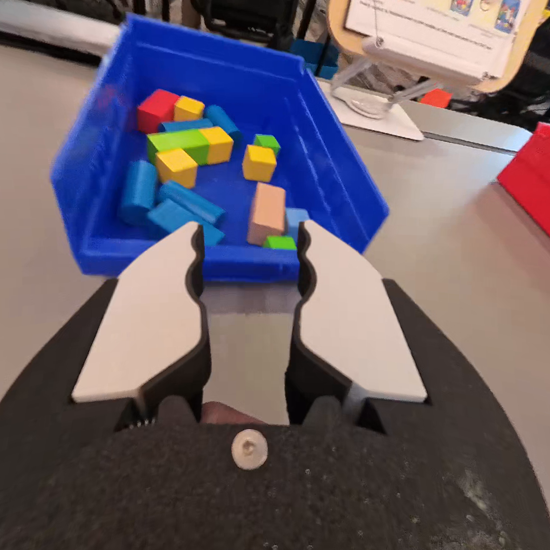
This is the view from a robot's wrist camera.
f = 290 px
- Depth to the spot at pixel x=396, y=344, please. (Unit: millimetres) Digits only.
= 76
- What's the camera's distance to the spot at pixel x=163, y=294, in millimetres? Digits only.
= 84
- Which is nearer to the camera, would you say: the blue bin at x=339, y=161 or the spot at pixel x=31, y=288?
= spot at pixel x=31, y=288
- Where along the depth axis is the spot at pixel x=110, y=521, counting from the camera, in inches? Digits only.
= 1.7
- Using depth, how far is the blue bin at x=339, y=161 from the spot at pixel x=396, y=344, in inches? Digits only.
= 9.0
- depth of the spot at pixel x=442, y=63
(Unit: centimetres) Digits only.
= 42.0
